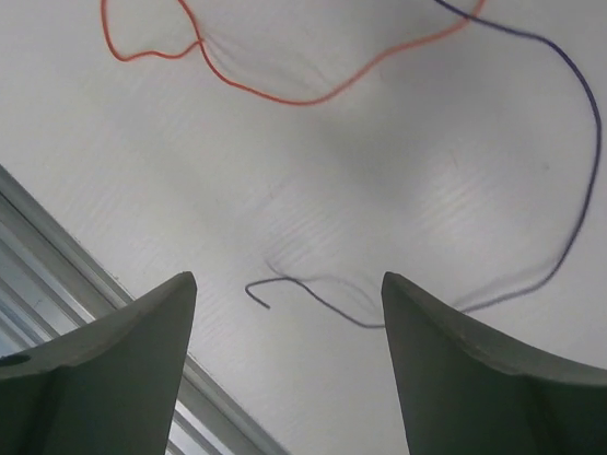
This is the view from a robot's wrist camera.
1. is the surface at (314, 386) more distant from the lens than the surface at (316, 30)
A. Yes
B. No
A
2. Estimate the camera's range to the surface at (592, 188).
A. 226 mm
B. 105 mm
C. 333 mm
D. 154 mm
A
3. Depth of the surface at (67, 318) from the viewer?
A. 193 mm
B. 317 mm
B
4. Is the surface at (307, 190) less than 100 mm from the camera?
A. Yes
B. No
B
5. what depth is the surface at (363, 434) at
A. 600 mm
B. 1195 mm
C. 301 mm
C
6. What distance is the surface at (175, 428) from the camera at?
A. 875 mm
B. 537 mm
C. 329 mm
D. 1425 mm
C
